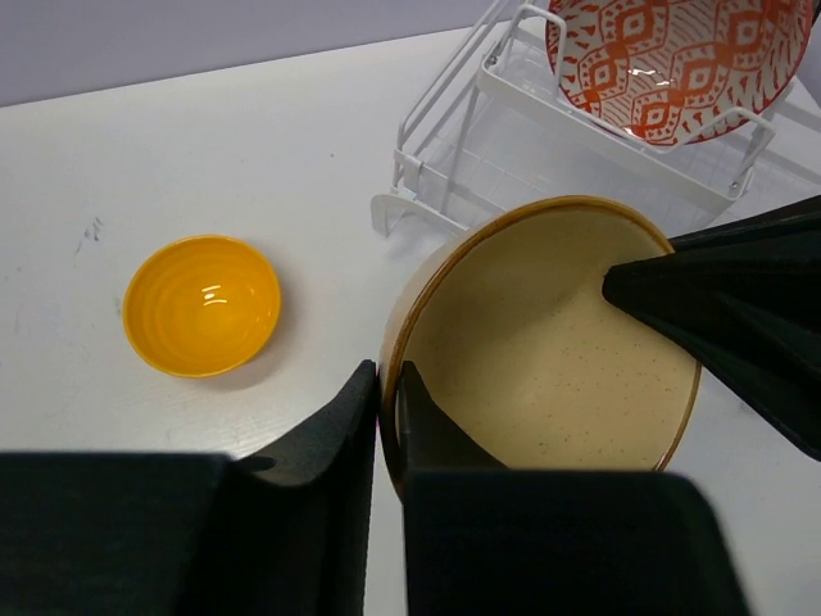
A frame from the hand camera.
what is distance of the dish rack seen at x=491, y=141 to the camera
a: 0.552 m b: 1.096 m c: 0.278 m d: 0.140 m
a

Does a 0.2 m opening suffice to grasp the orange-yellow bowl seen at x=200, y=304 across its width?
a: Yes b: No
a

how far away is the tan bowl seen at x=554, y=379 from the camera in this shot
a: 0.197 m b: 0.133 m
a

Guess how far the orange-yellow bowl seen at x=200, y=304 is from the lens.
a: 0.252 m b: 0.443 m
b

